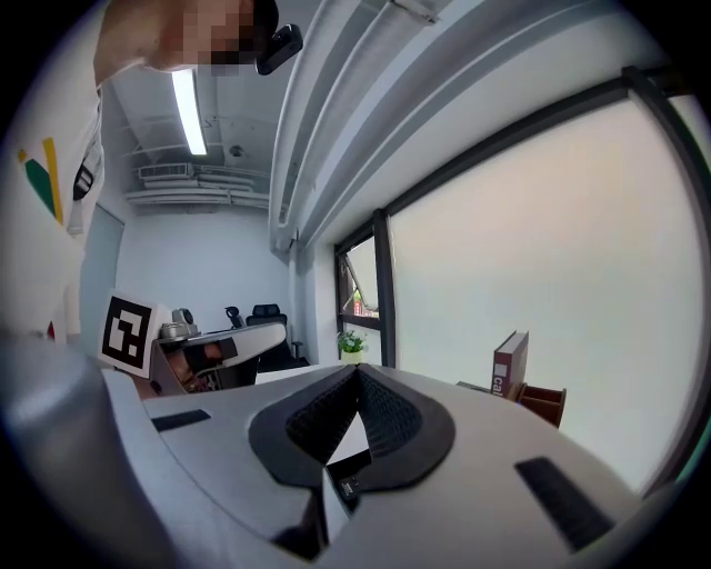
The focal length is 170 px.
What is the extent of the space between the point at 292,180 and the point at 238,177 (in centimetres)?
89.1

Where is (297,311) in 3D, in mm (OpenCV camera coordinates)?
(-863, 410, 2272)

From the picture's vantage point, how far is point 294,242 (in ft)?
7.66

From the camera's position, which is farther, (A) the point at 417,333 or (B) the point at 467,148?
(A) the point at 417,333

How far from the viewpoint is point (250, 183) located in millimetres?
2150

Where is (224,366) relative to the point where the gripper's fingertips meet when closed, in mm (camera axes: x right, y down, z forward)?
(-115, 23, 14)

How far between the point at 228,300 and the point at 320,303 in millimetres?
1585

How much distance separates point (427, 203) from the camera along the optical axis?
94.2 cm

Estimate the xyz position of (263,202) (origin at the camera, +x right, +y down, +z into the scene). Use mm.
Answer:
(-1497, -1257, 2322)

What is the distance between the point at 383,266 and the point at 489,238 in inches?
26.70

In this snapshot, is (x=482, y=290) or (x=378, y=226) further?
(x=378, y=226)

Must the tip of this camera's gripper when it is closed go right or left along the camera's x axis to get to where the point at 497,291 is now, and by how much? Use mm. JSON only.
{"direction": "right", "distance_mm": 605}

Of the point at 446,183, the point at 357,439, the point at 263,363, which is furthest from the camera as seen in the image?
the point at 263,363

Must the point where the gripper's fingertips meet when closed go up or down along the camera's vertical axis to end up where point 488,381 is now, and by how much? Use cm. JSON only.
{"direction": "down", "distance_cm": 40.9}

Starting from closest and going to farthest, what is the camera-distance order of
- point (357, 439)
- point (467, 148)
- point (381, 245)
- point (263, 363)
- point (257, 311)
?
point (357, 439), point (467, 148), point (381, 245), point (263, 363), point (257, 311)

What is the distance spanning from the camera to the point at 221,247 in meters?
2.21

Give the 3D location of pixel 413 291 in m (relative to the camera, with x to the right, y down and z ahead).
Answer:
(0.348, 0.059, 1.042)

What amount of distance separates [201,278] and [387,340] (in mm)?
2781

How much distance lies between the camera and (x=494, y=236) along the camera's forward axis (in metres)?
0.61

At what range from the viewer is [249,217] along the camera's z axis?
2456 millimetres

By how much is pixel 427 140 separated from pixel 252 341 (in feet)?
3.02

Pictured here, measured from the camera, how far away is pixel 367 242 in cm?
156.2

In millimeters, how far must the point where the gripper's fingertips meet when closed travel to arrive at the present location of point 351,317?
1643

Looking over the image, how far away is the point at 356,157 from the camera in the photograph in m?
0.96

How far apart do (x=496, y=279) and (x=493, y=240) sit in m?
0.17

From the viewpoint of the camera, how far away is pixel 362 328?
159.2 centimetres

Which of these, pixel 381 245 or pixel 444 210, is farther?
pixel 381 245
